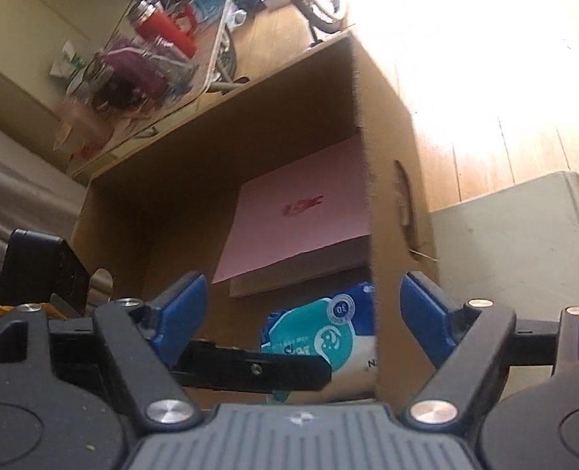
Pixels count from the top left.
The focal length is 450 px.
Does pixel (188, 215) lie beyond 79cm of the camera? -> No
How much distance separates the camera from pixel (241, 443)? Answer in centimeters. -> 5.5cm
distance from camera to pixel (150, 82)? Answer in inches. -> 40.0in
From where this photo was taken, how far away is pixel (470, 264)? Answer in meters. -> 0.324m
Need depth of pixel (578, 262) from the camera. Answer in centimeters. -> 27.3cm
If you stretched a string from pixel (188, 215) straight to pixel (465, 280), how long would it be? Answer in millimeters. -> 360mm
